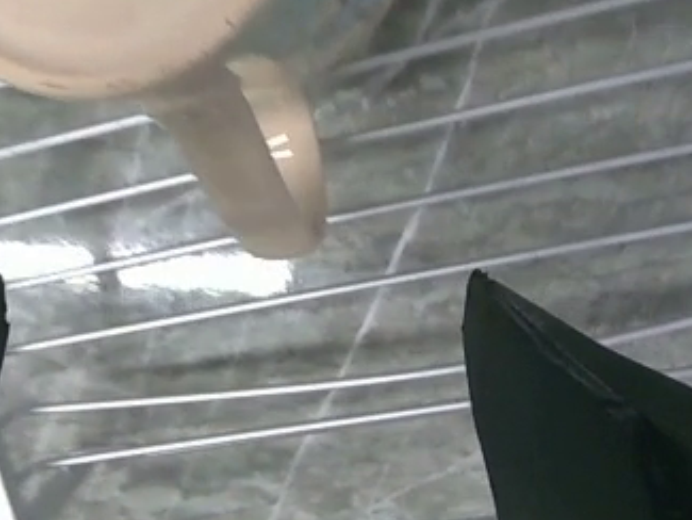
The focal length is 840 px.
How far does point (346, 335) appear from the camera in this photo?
1.087ft

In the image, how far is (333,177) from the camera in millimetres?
312

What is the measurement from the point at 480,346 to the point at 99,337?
238 mm

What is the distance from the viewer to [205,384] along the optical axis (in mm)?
344

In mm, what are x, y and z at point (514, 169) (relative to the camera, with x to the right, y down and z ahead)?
(59, -33, 305)

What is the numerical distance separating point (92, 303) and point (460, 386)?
0.151m

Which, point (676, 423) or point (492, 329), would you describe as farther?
point (492, 329)

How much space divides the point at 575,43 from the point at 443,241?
84mm

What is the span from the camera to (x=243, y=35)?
122 millimetres

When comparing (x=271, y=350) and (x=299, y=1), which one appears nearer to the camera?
(x=299, y=1)

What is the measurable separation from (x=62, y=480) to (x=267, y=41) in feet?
0.948

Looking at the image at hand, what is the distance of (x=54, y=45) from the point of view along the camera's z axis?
120mm

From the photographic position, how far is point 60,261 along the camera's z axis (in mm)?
333

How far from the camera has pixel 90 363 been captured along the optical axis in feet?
1.136

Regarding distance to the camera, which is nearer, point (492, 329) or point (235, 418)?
point (492, 329)

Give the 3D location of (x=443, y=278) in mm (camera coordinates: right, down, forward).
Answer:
(36, 6, 320)

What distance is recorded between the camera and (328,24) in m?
0.165

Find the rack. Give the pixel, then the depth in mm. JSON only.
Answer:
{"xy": [563, 224], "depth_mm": 310}
